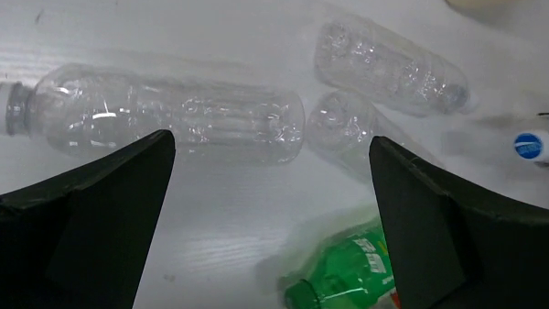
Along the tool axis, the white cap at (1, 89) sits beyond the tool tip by 2.6 inches.
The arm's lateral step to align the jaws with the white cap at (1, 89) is 6.9 inches left.
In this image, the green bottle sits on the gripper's right.
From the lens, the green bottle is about 12.3 inches away.
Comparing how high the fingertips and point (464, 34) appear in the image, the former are lower.
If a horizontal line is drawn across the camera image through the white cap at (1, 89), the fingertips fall below it.
